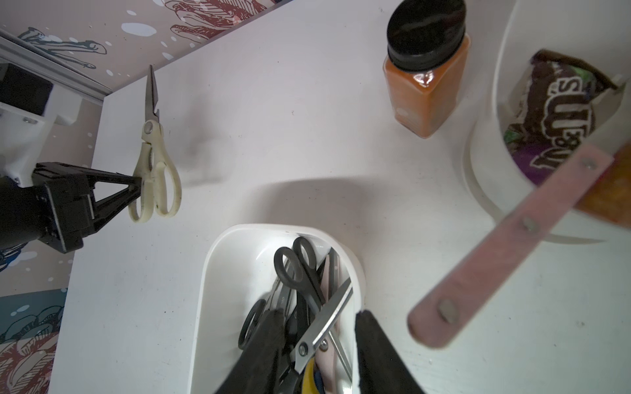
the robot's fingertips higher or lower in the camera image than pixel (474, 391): higher
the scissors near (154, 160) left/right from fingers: left by 19.0 centimetres
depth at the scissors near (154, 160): 26.0 centimetres
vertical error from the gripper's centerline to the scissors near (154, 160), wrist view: up by 0.6 centimetres
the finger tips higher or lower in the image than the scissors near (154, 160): lower
